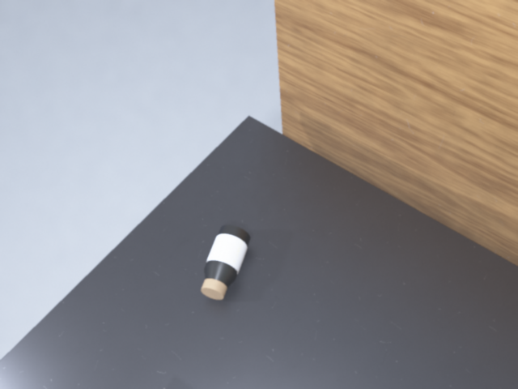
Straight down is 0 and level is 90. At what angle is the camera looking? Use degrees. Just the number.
35
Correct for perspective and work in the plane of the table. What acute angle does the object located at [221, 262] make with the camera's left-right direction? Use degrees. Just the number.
72
